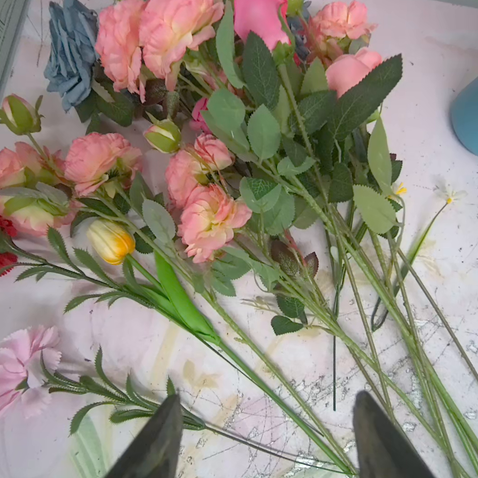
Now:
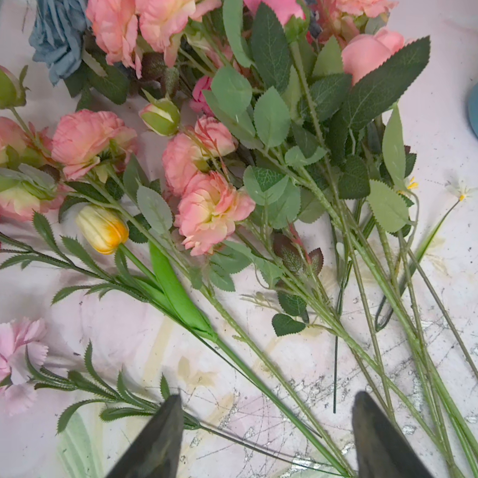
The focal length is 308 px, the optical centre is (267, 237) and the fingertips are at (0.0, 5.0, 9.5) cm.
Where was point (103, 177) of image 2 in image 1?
[111, 193]
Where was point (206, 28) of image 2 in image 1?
[202, 56]
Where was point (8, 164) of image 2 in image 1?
[26, 184]
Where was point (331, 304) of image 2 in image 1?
[328, 306]
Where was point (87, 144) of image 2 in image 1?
[97, 163]
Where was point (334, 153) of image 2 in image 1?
[323, 162]
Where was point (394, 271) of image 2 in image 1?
[387, 273]
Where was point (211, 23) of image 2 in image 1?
[207, 51]
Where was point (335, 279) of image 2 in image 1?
[331, 282]
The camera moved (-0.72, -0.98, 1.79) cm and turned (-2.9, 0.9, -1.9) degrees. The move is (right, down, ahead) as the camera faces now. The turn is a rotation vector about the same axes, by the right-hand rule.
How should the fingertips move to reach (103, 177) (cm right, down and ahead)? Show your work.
Match in image 1: (111, 193)
Lens distortion: small
With the camera's turn undone = (111, 193) rotated by (2.9, -0.9, 1.9) degrees = (105, 171)
Parallax in y = 171 - 177 = -6 px, too small to triangulate
Estimated depth ≈ 25.9 cm
Right of the camera ≈ -13.9 cm
Down from the camera ≈ -4.7 cm
Offset = (right, down, depth) - fingertips = (-13.9, -4.7, 25.9) - (0.0, 5.0, 9.5) = (-13.9, -9.7, 16.4) cm
Is that point where the fingertips would close? no
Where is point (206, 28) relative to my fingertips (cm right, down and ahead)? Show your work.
Match in image 1: (202, 56)
Lens distortion: small
With the camera's turn undone = (202, 56) rotated by (2.9, -0.9, 1.9) degrees = (201, 31)
Parallax in x = 201 - 206 = -5 px, too small to triangulate
Estimated depth ≈ 22.4 cm
Right of the camera ≈ -4.5 cm
Down from the camera ≈ -14.2 cm
Offset = (right, down, depth) - fingertips = (-4.5, -14.2, 22.4) - (0.0, 5.0, 9.5) = (-4.5, -19.2, 12.9) cm
Is that point where the fingertips would close? no
